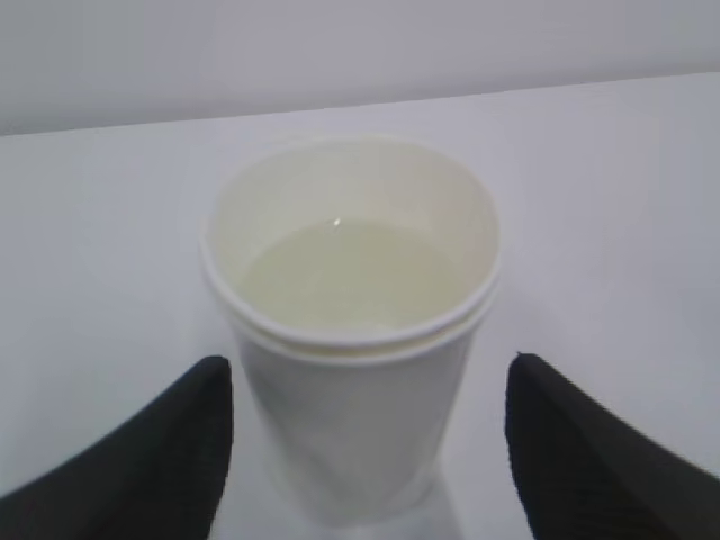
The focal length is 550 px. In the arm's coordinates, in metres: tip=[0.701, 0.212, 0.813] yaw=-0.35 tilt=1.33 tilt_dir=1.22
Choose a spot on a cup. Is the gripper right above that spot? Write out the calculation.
Cup: pixel (353, 440)
Spot straight below the gripper: (361, 520)
Error right in the image ≈ -0.002 m
Error up in the image ≈ 0.024 m
Image right, in the arm's axes = (cos(yaw), sin(yaw)) = (cos(-0.35), sin(-0.35)) = (0.939, -0.343)
Image up, in the arm's axes = (-sin(yaw), cos(yaw)) = (0.343, 0.939)
Move = error right × image right + error up × image up = -0.002 × (0.939, -0.343) + 0.024 × (0.343, 0.939) = (0.006, 0.023) m
Goal = tip + move = (0.701, 0.212) + (0.006, 0.023) = (0.707, 0.235) m
Distance to move = √(0.006² + 0.023²) = 0.024 m
Lined up (within 0.02 m)? 0.024 ≥ 0.02, so no
